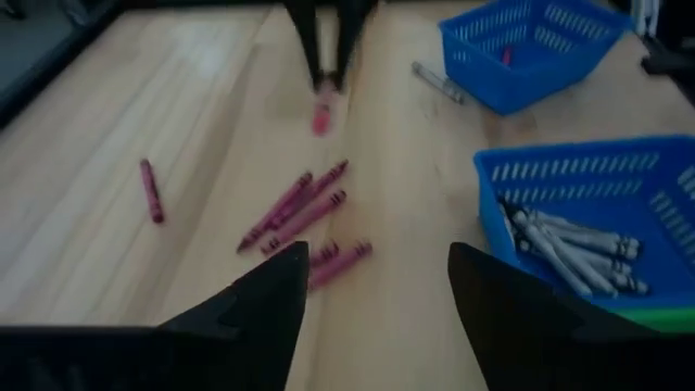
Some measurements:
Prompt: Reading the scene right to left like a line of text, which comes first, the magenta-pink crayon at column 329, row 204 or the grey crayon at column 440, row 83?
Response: the grey crayon

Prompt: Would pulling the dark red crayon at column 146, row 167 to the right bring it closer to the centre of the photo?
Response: yes

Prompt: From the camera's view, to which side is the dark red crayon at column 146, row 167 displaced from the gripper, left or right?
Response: left

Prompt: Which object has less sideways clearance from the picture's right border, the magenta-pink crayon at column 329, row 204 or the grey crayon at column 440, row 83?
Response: the grey crayon

